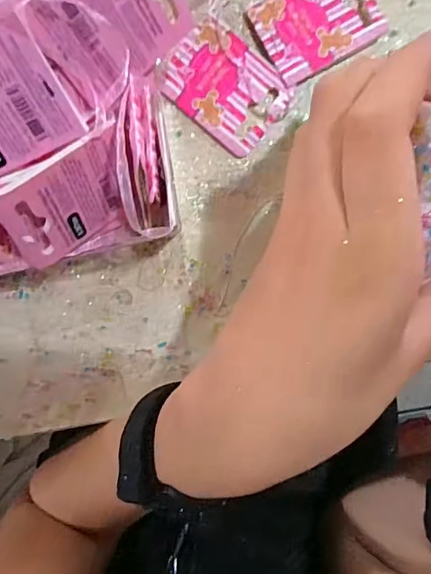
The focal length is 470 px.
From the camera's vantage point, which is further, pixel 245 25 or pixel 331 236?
pixel 245 25

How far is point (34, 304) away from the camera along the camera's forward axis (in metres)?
0.25

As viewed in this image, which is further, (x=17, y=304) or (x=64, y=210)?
(x=17, y=304)

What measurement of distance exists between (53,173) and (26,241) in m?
0.03

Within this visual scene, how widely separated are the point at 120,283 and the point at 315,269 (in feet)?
0.43

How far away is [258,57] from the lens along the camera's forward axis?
0.24m

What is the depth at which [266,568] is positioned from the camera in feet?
1.08

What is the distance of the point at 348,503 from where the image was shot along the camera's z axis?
32.6cm

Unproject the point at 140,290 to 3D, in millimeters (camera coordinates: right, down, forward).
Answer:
(-39, 2, 251)

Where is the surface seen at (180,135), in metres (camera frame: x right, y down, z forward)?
(-0.018, -0.078, 0.245)

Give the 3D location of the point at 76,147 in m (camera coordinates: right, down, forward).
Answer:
(-0.053, -0.053, 0.184)

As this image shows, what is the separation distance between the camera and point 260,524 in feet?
1.13

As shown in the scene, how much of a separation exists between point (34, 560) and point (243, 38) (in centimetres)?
29.6

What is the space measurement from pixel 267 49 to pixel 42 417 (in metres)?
0.22

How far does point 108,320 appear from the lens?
25.2cm

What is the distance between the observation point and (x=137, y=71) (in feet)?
0.64

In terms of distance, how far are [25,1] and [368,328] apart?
0.511ft

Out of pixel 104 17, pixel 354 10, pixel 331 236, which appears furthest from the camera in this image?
pixel 354 10

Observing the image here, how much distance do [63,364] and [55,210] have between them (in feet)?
0.31

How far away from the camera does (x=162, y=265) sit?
0.25 metres

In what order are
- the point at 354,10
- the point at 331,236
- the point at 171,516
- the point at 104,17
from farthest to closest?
the point at 171,516 > the point at 354,10 > the point at 104,17 > the point at 331,236

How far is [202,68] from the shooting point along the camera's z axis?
0.24 meters

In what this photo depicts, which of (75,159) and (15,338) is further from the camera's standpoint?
(15,338)
